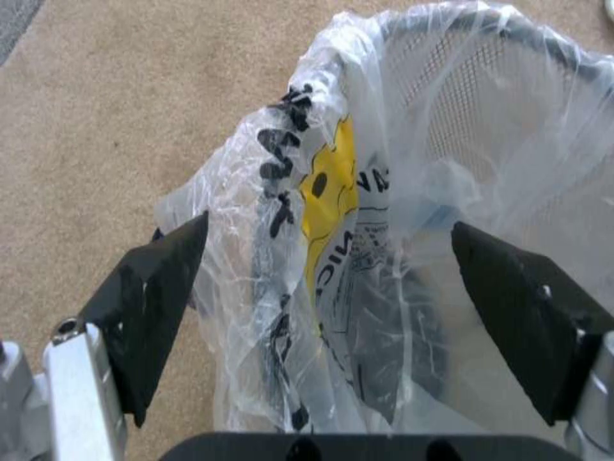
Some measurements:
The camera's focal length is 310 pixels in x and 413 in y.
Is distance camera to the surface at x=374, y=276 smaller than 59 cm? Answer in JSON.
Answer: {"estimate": true}
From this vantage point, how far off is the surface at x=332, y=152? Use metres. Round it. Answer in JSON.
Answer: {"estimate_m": 0.18}
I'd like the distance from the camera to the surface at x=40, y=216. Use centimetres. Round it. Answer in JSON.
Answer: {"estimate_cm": 39}
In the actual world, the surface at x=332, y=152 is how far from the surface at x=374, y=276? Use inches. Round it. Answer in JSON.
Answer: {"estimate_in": 8}
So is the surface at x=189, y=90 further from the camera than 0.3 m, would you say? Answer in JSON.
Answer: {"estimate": true}
